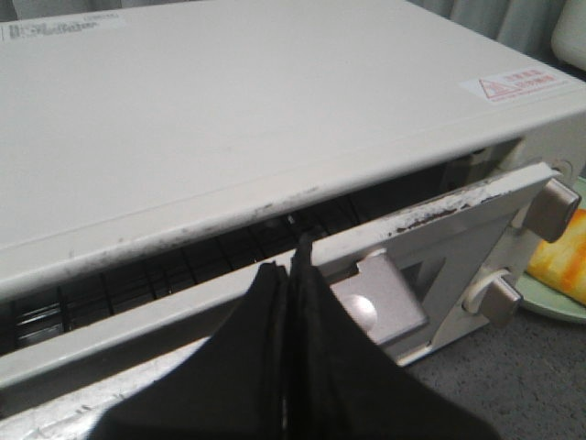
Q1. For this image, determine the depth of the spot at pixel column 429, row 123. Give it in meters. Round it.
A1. Around 0.20 m.

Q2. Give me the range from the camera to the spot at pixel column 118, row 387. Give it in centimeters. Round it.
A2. Around 13 cm.

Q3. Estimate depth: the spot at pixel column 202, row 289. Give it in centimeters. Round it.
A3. Around 14 cm.

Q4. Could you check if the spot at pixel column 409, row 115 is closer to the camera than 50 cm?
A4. Yes.

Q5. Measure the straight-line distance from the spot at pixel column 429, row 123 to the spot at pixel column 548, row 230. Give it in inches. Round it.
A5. Around 4 in.

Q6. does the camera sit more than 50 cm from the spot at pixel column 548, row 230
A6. No.

